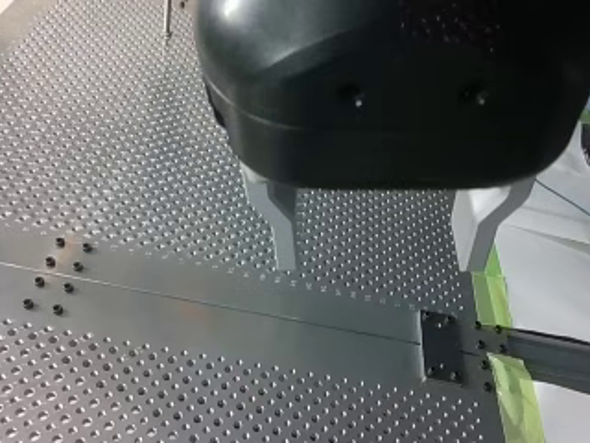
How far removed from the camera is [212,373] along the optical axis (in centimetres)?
60.2

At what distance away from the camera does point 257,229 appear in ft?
2.491

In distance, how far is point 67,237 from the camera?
2.253 ft

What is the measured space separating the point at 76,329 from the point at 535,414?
1.748 feet

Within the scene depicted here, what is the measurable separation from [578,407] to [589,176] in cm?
56.6

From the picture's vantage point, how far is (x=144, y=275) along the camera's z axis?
0.672 m

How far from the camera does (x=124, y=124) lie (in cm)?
84.7

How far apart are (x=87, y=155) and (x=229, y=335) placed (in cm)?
33.3

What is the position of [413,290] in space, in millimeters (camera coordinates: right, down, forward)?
(160, 93, 743)

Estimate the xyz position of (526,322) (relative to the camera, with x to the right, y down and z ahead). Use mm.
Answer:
(319, 139, 751)

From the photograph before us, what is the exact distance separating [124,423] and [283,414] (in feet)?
0.511

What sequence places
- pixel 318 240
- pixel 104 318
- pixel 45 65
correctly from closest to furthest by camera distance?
pixel 104 318
pixel 318 240
pixel 45 65

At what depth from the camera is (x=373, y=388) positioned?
62.9 centimetres

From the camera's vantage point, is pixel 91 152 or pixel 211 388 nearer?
pixel 211 388

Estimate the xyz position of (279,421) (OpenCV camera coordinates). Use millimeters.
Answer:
(-16, 208, 580)

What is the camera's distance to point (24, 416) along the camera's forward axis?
53.7 cm

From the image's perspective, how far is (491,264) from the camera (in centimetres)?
80.9

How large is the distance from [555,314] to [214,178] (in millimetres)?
525

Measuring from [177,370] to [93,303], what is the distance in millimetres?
123

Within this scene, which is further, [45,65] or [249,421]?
[45,65]

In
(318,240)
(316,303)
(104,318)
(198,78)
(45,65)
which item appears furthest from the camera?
(198,78)

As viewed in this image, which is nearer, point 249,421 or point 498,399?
point 249,421

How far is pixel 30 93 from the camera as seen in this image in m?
0.849
